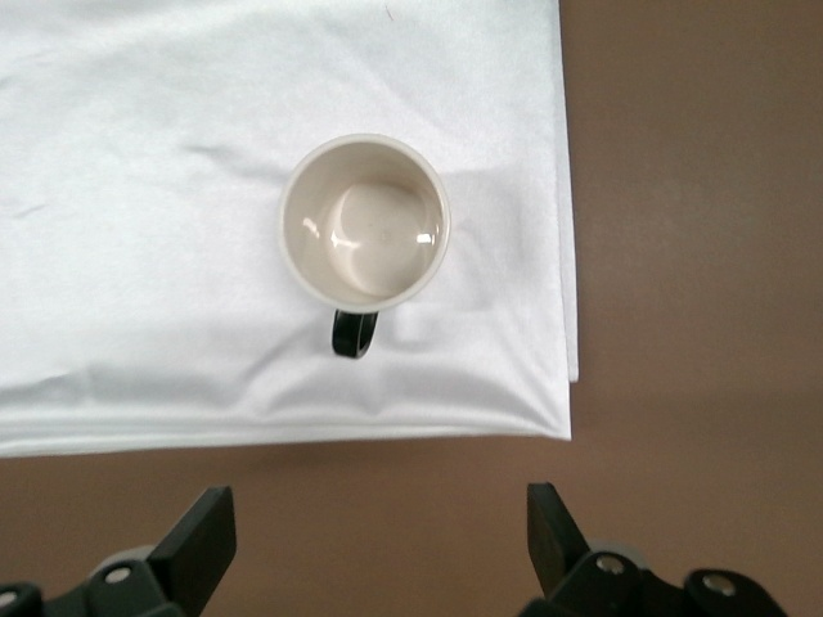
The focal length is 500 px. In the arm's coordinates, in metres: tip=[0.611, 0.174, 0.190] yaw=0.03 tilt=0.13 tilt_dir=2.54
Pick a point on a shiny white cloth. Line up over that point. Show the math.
Shiny white cloth: pixel (158, 118)
Where the gripper would land: (424, 386)
Offset right in the image ≈ -0.193 m
Offset up in the image ≈ 0.195 m
Image right, in the arm's axes = (cos(yaw), sin(yaw)) = (cos(0.03), sin(0.03)) = (1.000, 0.030)
Image up, in the arm's axes = (-sin(yaw), cos(yaw)) = (-0.030, 1.000)
Move = offset right * image right + offset up * image up = -0.193 * (1.000, 0.030) + 0.195 * (-0.030, 1.000) = (-0.199, 0.189) m
Target = tip + move = (0.611, 0.174) + (-0.199, 0.189) = (0.412, 0.363) m
Distance to move = sqrt((-0.199)^2 + 0.189^2) = 0.274 m
Lined up before moving (within 0.02 m)? 0.274 >= 0.02, so no
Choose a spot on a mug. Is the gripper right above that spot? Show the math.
Mug: pixel (364, 206)
Where the gripper would land: (424, 386)
Offset right in the image ≈ -0.041 m
Offset up in the image ≈ 0.126 m
Image right, in the arm's axes = (cos(yaw), sin(yaw)) = (cos(0.03), sin(0.03)) = (1.000, 0.030)
Image up, in the arm's axes = (-sin(yaw), cos(yaw)) = (-0.030, 1.000)
Move = offset right * image right + offset up * image up = -0.041 * (1.000, 0.030) + 0.126 * (-0.030, 1.000) = (-0.045, 0.125) m
Target = tip + move = (0.611, 0.174) + (-0.045, 0.125) = (0.566, 0.299) m
Distance to move = sqrt((-0.045)^2 + 0.125^2) = 0.133 m
Lined up (within 0.02 m)? 0.133 >= 0.02, so no
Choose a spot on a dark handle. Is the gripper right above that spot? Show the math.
Dark handle: pixel (352, 330)
Where the gripper would land: (424, 386)
Offset right in the image ≈ -0.039 m
Offset up in the image ≈ 0.043 m
Image right, in the arm's axes = (cos(yaw), sin(yaw)) = (cos(0.03), sin(0.03)) = (1.000, 0.030)
Image up, in the arm's axes = (-sin(yaw), cos(yaw)) = (-0.030, 1.000)
Move = offset right * image right + offset up * image up = -0.039 * (1.000, 0.030) + 0.043 * (-0.030, 1.000) = (-0.040, 0.042) m
Target = tip + move = (0.611, 0.174) + (-0.040, 0.042) = (0.571, 0.216) m
Distance to move = sqrt((-0.040)^2 + 0.042^2) = 0.058 m
Lined up (within 0.02 m)? 0.058 >= 0.02, so no
